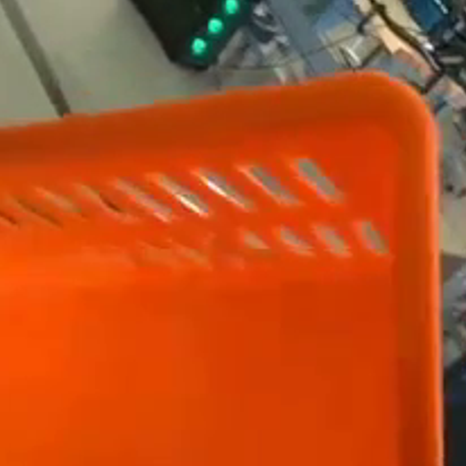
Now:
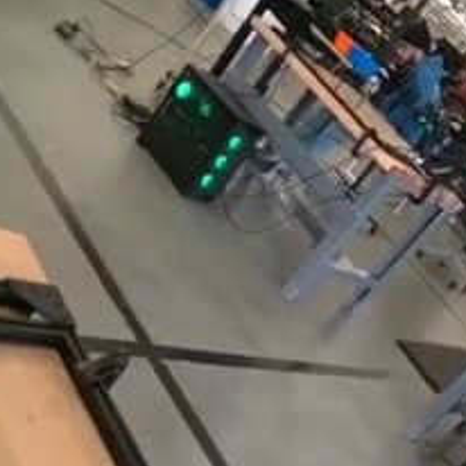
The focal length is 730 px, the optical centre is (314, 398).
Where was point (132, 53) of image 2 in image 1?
out of view
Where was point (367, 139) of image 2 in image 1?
[374, 15]
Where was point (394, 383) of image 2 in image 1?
hidden
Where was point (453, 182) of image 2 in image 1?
[462, 74]
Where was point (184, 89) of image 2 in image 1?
out of view
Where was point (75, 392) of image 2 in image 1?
out of view
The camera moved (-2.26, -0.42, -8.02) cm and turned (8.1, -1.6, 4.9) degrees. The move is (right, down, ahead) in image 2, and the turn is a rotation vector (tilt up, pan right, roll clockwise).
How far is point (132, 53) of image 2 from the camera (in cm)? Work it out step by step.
In image 1: out of view, so can't triangulate
Estimated depth ≈ 495.7 cm
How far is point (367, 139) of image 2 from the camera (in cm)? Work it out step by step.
In image 1: (374, 15)
Lens distortion: small
With the camera's turn undone = (374, 15) rotated by (-8.1, 1.6, -4.9) degrees = (364, 133)
Parallax in y = 133 − 139 = -6 px, too small to triangulate
Estimated depth ≈ 332.1 cm
